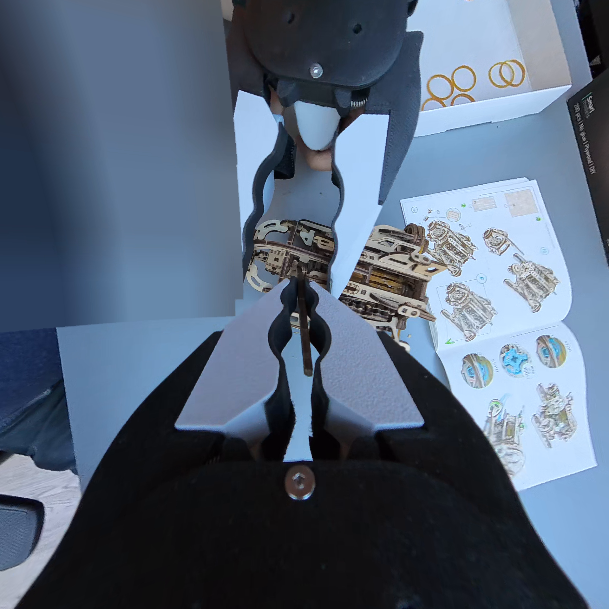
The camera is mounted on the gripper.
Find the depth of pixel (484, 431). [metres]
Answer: 0.246 metres or so.
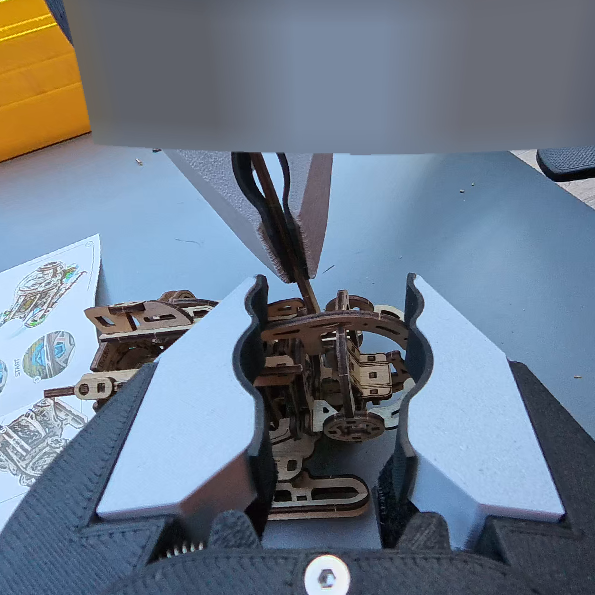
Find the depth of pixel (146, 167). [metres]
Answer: 0.409 metres or so.
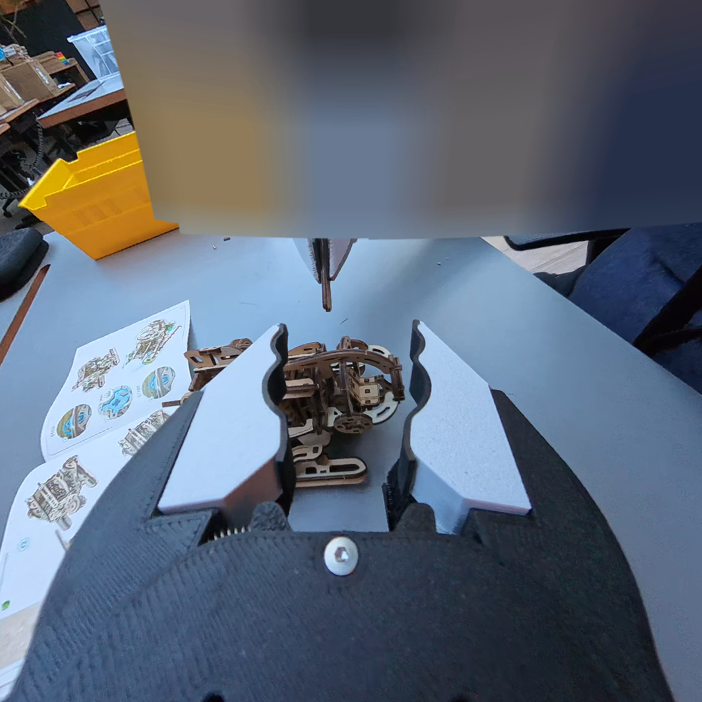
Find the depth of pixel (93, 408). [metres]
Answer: 0.276 metres or so.
